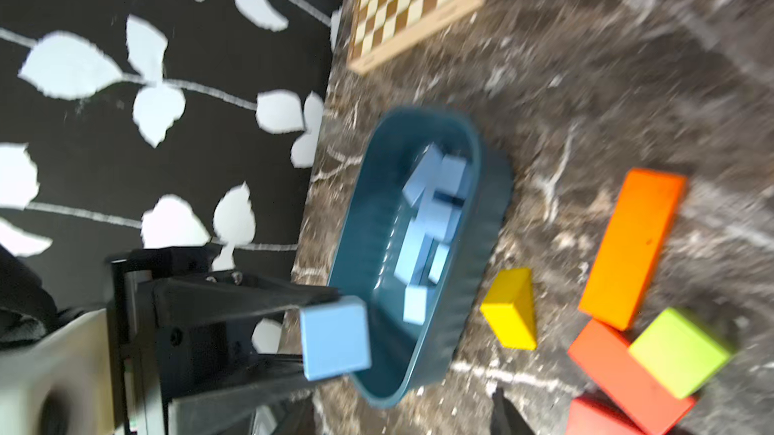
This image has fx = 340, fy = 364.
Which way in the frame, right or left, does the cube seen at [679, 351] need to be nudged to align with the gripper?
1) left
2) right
1
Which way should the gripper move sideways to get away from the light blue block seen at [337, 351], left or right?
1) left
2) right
2
